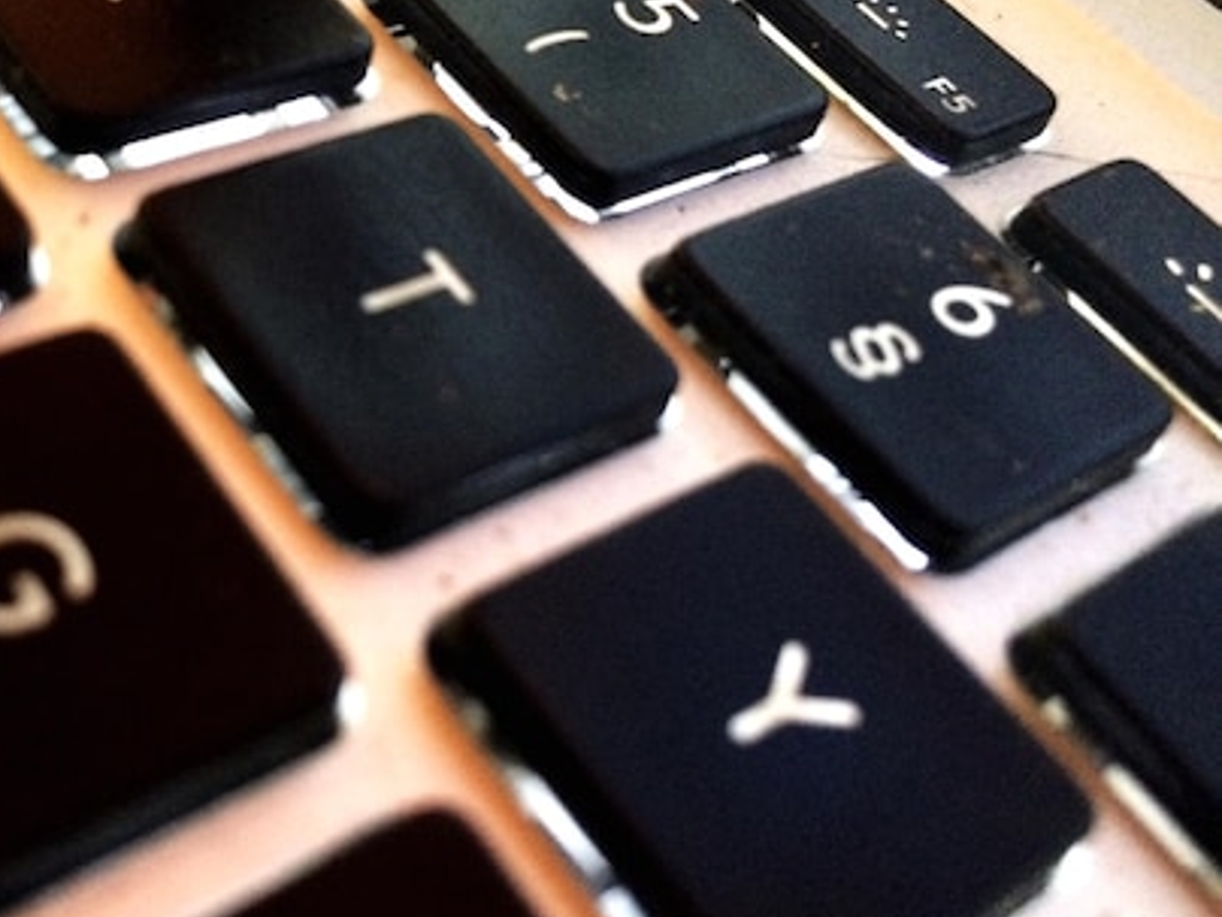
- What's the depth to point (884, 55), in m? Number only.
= 0.101
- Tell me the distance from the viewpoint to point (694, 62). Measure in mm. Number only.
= 97
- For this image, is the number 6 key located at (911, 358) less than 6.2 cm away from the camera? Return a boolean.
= False
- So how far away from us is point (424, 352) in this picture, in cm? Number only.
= 8.3
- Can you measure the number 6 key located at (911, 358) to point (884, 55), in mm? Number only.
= 16
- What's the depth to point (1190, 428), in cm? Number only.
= 9.4
